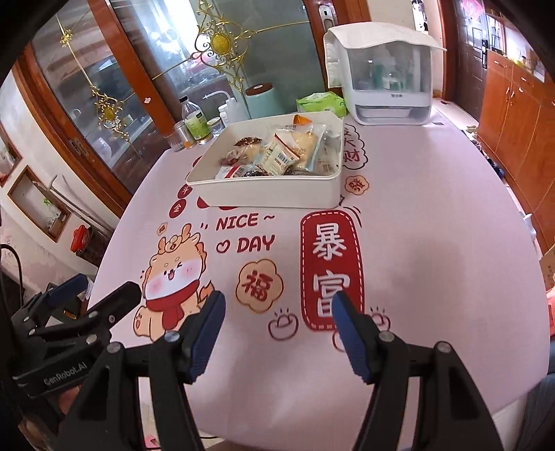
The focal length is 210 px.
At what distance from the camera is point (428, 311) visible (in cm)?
23.3

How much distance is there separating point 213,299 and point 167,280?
0.34 meters

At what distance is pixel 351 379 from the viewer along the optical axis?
220 mm

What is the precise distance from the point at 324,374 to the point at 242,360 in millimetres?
119

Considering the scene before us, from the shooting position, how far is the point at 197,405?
239 millimetres

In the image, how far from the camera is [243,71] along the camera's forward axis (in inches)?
21.67

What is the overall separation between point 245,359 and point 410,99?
67.2cm

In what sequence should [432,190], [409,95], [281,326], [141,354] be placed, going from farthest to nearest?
[409,95] > [432,190] > [281,326] > [141,354]

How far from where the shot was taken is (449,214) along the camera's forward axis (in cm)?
29.6

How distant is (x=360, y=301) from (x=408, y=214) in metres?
0.18

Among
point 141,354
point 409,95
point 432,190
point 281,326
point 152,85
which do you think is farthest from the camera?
point 152,85

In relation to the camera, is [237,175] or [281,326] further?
[237,175]

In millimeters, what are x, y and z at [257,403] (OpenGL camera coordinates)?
(-29, -230, -229)

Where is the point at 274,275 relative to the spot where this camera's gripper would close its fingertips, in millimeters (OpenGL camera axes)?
(-6, -22, -205)

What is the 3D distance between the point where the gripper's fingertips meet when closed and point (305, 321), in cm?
17.6

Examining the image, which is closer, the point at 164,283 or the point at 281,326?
the point at 281,326

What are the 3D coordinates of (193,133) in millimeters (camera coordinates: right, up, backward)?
(-306, 382, -655)

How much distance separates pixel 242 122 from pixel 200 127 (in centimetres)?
24.0

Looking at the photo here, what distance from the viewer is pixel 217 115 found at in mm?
689

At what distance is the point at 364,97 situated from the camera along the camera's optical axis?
0.42 meters

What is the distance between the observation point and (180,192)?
54.9 centimetres

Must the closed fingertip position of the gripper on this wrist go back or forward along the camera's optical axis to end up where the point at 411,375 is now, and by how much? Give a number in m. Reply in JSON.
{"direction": "back", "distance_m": 0.066}

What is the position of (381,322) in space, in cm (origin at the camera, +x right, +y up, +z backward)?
(14.1, -11.4, -24.9)

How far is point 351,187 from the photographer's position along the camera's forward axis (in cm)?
39.1

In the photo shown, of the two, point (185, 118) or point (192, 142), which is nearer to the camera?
point (185, 118)

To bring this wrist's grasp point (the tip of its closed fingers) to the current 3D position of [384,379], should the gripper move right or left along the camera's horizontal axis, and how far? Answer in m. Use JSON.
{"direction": "right", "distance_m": 0.036}

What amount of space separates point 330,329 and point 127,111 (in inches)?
43.69
